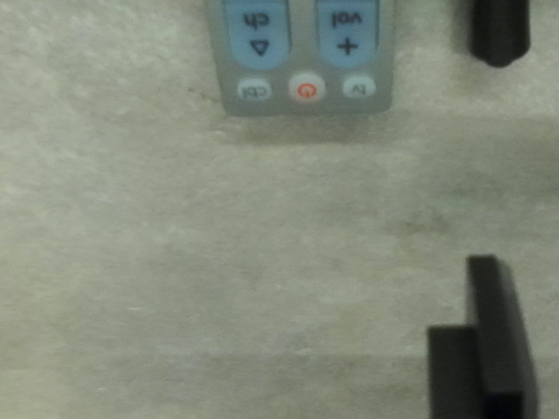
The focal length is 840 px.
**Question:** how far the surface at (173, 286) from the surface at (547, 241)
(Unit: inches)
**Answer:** They're about 5.6 inches apart.

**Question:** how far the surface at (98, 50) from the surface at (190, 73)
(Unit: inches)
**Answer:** They're about 1.0 inches apart.

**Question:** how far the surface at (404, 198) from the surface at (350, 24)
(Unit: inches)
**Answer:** They're about 3.6 inches apart.

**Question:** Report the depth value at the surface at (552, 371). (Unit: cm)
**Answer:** Approximately 37.4 centimeters.

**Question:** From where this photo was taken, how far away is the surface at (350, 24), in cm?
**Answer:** Around 21.7 centimeters.

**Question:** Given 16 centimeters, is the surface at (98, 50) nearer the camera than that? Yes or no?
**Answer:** No

